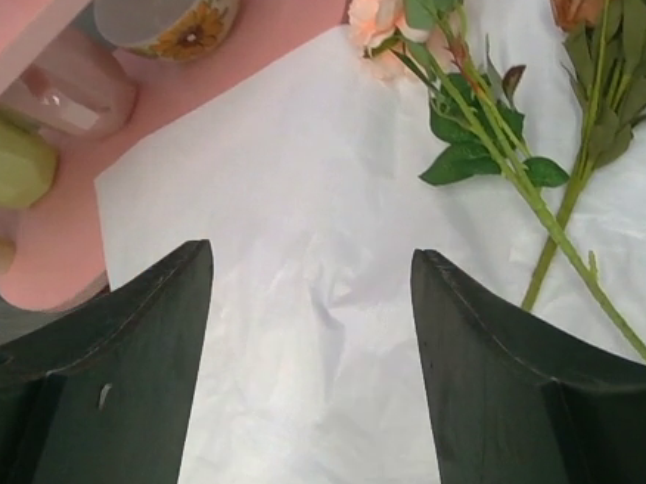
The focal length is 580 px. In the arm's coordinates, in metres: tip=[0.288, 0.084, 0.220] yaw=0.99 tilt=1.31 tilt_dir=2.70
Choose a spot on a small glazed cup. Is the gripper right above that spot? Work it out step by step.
Small glazed cup: at (167, 8)
Spot straight below the gripper: (483, 355)
Gap right in the picture ~ -0.179 m
Gap up in the picture ~ 0.238 m
Picture right, in the arm's axes = (cos(yaw), sin(yaw)) = (cos(0.99), sin(0.99)) = (0.549, 0.836)
Picture up, in the arm's axes = (-sin(yaw), cos(yaw)) = (-0.836, 0.549)
Move = gap right * picture right + gap up * picture up = -0.179 * (0.549, 0.836) + 0.238 * (-0.836, 0.549) = (-0.297, -0.019) m
Goal = tip + move = (0.288, 0.084) + (-0.297, -0.019) = (-0.009, 0.065) m
Distance to move = sqrt((-0.297)**2 + (-0.019)**2) = 0.298 m
Lined up (within 0.02 m)? 0.298 >= 0.02, so no
